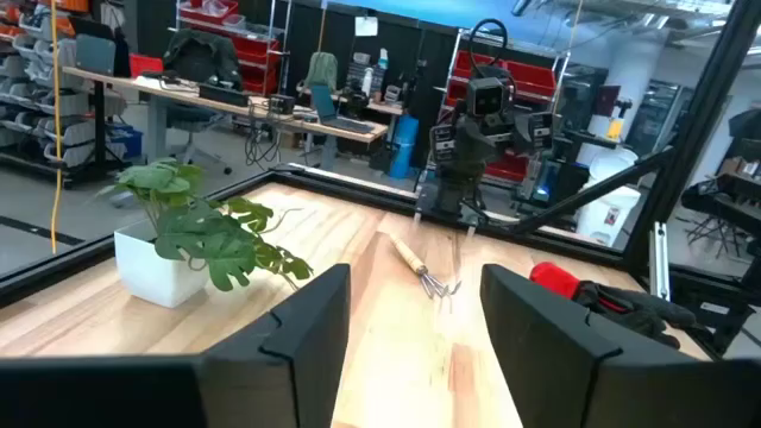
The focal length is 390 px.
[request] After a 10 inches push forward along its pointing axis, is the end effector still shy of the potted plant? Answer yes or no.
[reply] No
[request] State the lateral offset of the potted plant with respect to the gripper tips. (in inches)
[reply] About 6.5 inches to the left, I think.
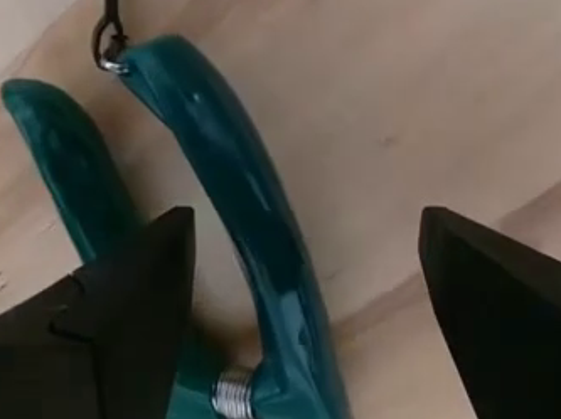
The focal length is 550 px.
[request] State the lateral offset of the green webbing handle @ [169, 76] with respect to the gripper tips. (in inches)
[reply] About 1.0 inches to the left, I think.
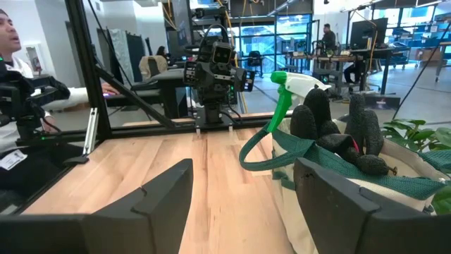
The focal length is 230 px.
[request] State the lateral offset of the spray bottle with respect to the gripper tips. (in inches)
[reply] About 3.0 inches to the right, I think.
